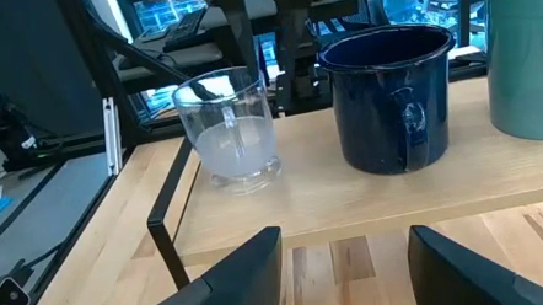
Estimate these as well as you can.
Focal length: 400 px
Q: Is point (x=48, y=67) farther from the camera than point (x=316, y=282), or is it the other way around?
A: The farther one is point (x=48, y=67).
Q: Please identify which of point (x=446, y=114) and point (x=385, y=273) is nearest the camera.
A: Pretty sure it's point (x=446, y=114).
Q: Need the farther of point (x=203, y=37) and point (x=202, y=149) from the camera.
A: Point (x=203, y=37) is deeper.
Q: the depth at point (x=306, y=3)?
A: Approximately 12.0 in.
Q: Find the real distance, not the image one, between point (x=202, y=149) and point (x=316, y=282).
A: It's about 7.9 in.
Q: Report the point-to-point distance between point (x=446, y=114) and point (x=306, y=3).
A: The distance is about 5.4 in.
